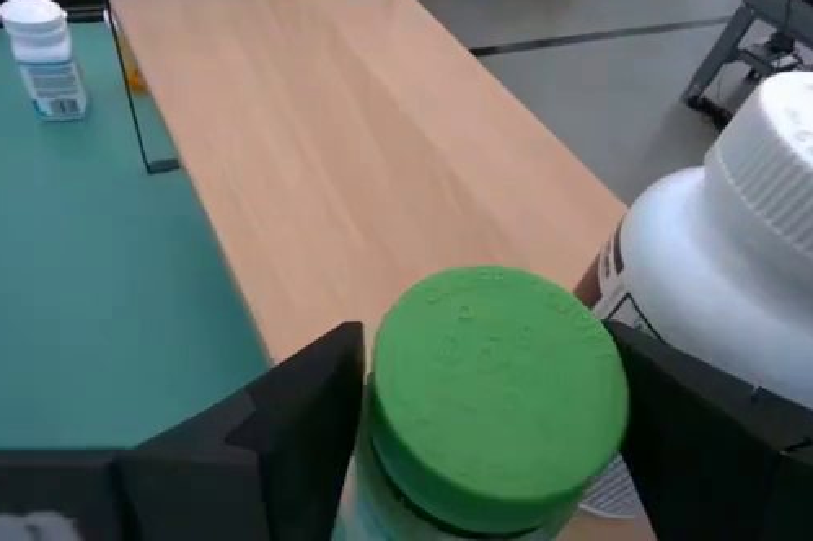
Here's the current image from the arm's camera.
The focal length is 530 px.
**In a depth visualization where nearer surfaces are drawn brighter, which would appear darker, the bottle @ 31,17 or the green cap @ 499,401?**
the bottle

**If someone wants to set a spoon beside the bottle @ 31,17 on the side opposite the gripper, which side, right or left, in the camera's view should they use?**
left

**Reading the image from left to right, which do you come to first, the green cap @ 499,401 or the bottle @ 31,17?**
the bottle

